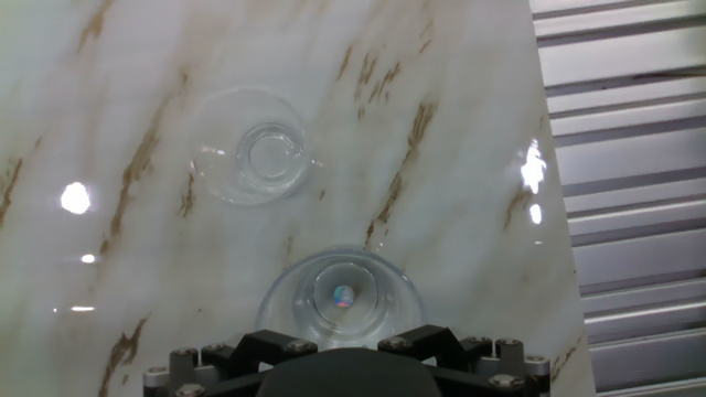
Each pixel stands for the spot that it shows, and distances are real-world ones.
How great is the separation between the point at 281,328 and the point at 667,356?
0.304 m

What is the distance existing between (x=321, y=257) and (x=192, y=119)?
14.7cm

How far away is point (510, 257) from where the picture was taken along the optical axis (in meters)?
0.390

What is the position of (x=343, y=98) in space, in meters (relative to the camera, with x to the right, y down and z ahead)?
(-0.010, -0.075, 0.390)

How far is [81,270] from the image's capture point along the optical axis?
38.7 centimetres

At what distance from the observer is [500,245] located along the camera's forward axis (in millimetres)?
390

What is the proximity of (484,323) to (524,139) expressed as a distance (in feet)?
0.483

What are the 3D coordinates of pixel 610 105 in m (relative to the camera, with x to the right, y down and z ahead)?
(0.200, -0.070, 0.393)

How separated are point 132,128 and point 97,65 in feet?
0.183

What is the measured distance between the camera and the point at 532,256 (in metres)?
0.390

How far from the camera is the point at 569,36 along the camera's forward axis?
1.289 feet

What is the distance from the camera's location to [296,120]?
389 mm

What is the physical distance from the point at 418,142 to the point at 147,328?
0.255m

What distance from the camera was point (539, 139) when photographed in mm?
391

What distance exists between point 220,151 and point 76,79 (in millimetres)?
124

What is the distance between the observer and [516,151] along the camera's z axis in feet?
1.283

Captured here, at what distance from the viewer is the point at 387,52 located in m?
0.391

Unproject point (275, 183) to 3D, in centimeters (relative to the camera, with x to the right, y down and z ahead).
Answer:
(-6.3, -0.8, 38.9)
